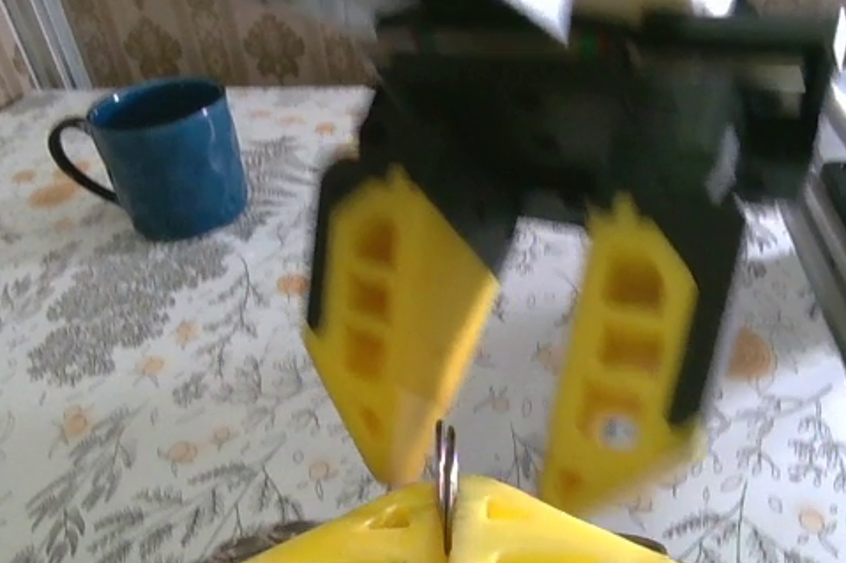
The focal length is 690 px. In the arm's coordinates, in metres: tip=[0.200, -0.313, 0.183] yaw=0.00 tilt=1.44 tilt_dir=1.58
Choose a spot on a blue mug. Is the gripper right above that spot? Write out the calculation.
Blue mug: at (166, 138)
Going straight down, the gripper lands: below the picture
Offset right in the picture: about -0.174 m
Offset up in the picture: about 0.329 m
Picture right, in the arm's axes = (cos(yaw), sin(yaw)) = (cos(0.00), sin(0.00)) = (1.000, 0.000)
Picture up, in the arm's axes = (-sin(yaw), cos(yaw)) = (0.000, 1.000)
Move = offset right * picture right + offset up * picture up = -0.174 * (1.000, 0.000) + 0.329 * (0.000, 1.000) = (-0.174, 0.329) m
New position = tip + move = (0.200, -0.313) + (-0.174, 0.329) = (0.026, 0.016) m
Distance to move = sqrt((-0.174)^2 + 0.329^2) = 0.372 m
Lined up (within 0.02 m)? 0.372 >= 0.02, so no
